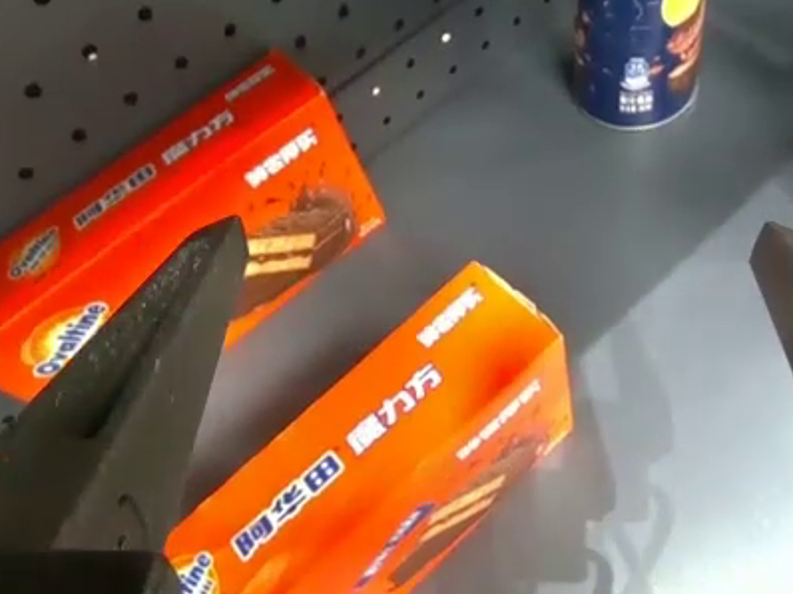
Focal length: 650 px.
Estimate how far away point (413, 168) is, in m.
0.35
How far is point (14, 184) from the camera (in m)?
0.25
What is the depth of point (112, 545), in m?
0.07
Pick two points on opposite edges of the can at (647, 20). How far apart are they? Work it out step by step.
Real span ~ 5.6 cm
Edges: (577, 19), (702, 21)
Span in pixels = sqrt((702 - 577)**2 + (21 - 19)**2) = 125 px
